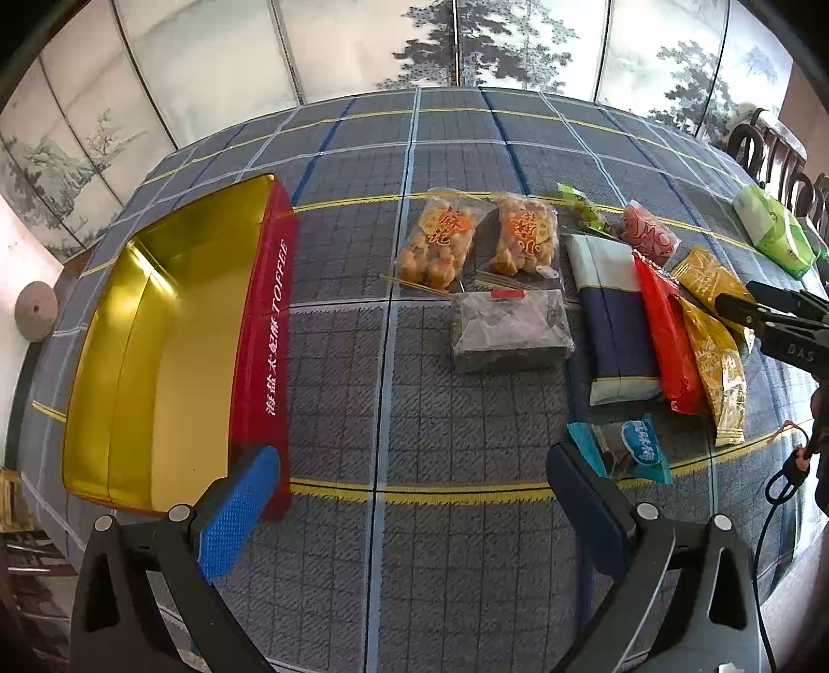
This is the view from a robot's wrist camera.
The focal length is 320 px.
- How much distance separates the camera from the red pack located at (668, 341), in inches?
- Around 5 inches
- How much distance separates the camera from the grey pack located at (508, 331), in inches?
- Around 6 inches
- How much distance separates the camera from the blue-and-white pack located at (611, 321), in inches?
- Around 6 inches
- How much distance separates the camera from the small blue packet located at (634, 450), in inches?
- Around 4 inches
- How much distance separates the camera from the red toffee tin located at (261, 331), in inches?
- Around 6 inches
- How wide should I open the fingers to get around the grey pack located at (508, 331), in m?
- Around 0.04 meters
